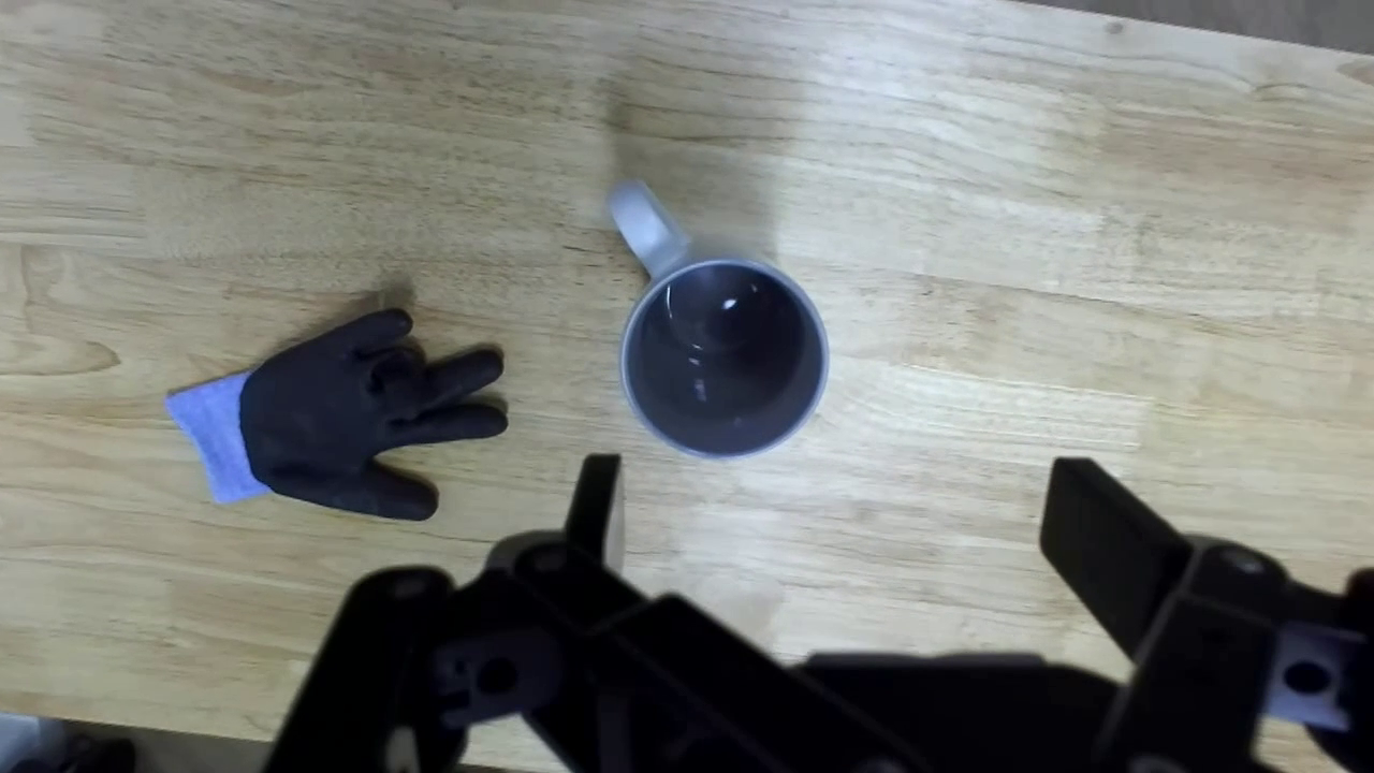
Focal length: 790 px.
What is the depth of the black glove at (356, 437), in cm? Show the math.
Real size ≈ 11.2 cm
Edges: (316, 337), (389, 518)
Apparent size = √((389 - 316)² + (518 - 337)²) = 195 px
Distance from the camera = focal length · real size / apparent size = 790 · 11.2 / 195 = 45.4 cm
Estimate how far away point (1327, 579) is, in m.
0.491
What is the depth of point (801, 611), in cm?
50.0
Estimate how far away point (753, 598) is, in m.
0.498
